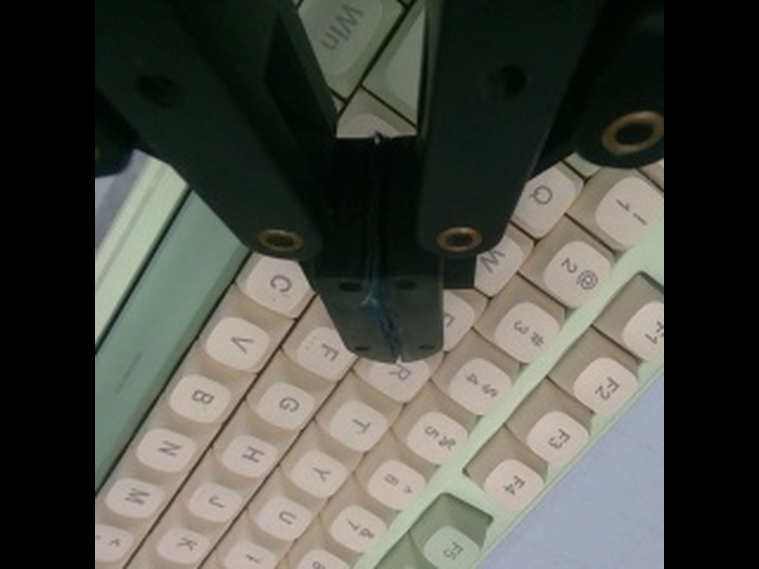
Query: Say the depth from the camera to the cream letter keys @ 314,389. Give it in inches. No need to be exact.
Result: It's 5 in away.
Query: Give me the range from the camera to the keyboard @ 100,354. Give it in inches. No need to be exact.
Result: I'd estimate 5 in.
